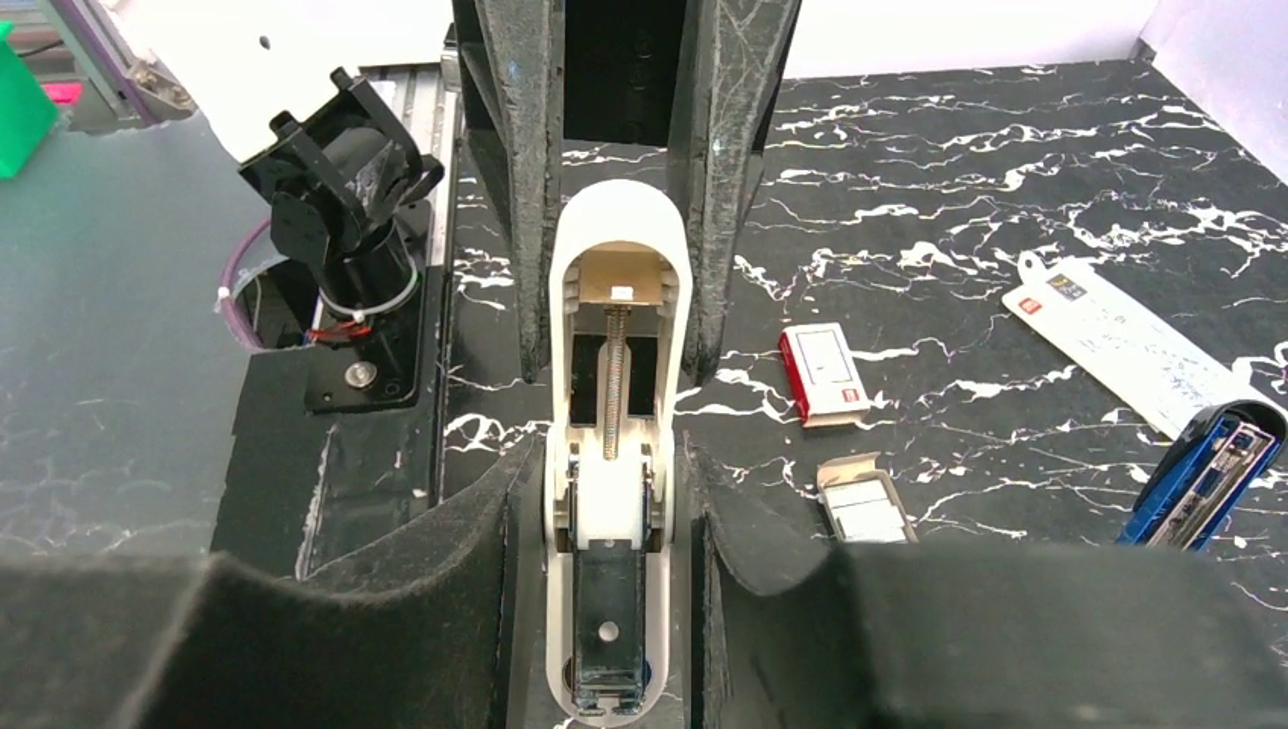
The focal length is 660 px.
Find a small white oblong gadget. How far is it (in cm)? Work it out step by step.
Pixel: (618, 261)
Edges: (547, 452), (673, 455)
Apparent size = √((673 − 547)² + (455 − 452)²) = 126 px
Actual size ≈ 2.2 cm
Depth = focal length × actual size ÷ apparent size = 660 × 2.2 ÷ 126 = 11.5 cm
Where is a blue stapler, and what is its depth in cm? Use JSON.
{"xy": [1223, 451], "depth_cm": 28.0}
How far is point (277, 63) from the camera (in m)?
0.331
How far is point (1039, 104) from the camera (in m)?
0.630
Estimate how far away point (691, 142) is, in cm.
11.0
